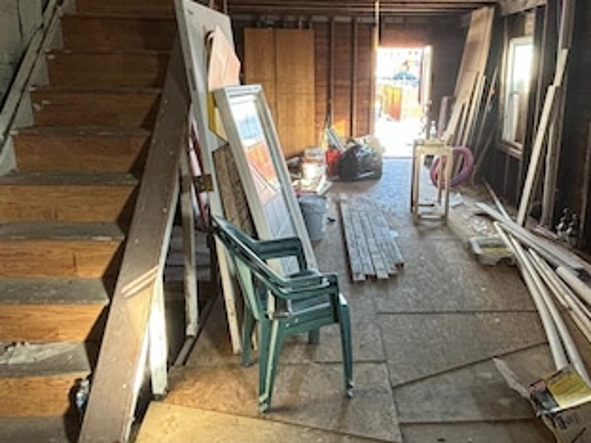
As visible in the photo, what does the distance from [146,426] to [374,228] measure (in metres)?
2.77

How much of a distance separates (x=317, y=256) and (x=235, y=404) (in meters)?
1.86

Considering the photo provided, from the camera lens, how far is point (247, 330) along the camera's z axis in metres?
2.54

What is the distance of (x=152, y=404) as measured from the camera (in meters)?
2.34

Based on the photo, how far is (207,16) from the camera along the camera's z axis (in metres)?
2.76

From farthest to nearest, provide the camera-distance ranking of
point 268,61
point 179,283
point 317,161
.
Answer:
point 268,61 → point 317,161 → point 179,283

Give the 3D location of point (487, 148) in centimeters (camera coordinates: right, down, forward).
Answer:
(272, -104, 617)

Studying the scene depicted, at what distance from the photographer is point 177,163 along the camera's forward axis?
230 centimetres

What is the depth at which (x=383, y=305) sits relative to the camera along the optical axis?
315 cm

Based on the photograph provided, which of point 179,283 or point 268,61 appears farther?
point 268,61

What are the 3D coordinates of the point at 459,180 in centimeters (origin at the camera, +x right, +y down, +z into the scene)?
(216, -55, 580)

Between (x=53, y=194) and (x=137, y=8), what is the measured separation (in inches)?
57.0

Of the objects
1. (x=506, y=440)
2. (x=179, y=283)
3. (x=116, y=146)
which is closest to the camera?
(x=506, y=440)

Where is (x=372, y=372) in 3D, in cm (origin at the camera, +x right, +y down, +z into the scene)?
(42, 76, 247)

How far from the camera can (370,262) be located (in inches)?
148

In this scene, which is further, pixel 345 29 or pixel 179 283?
pixel 345 29

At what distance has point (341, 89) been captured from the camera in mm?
7881

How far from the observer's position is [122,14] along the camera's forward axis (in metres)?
3.04

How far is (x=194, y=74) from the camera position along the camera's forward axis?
2.40m

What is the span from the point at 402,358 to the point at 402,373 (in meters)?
0.13

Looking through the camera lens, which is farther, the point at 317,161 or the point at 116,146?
the point at 317,161

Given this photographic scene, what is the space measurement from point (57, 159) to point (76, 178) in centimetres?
20

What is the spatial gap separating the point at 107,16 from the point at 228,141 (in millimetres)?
1201
